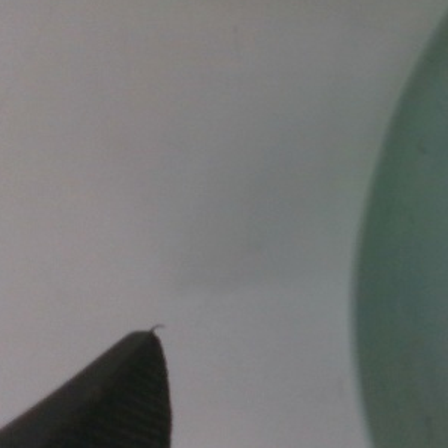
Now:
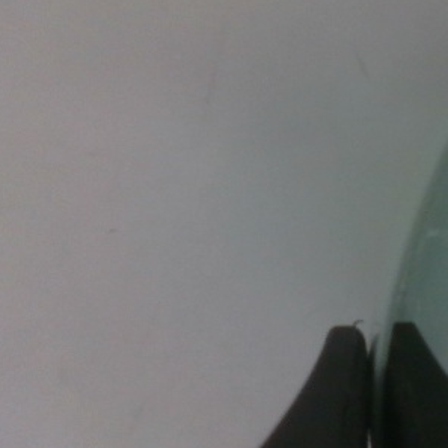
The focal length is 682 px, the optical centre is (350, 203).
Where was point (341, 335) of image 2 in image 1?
on the gripper
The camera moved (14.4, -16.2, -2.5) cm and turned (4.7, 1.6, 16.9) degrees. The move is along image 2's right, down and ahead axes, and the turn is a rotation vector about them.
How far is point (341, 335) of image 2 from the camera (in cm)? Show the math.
Match in image 1: it moves with the camera, so can't triangulate
Depth by eye ≈ 11.3 cm
